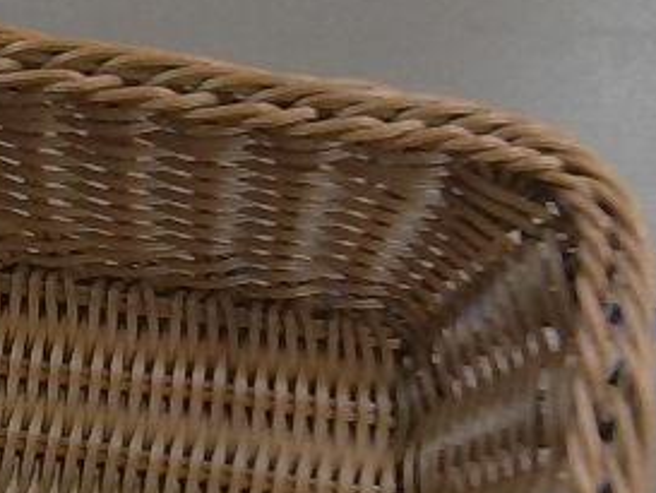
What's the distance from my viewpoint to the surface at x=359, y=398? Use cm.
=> 28.5
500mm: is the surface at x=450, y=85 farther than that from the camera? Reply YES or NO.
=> NO
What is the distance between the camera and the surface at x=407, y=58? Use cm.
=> 34.2
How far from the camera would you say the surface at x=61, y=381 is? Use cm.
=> 28.4
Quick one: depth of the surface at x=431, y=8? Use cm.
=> 35.0
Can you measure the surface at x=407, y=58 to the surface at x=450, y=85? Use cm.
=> 1.5
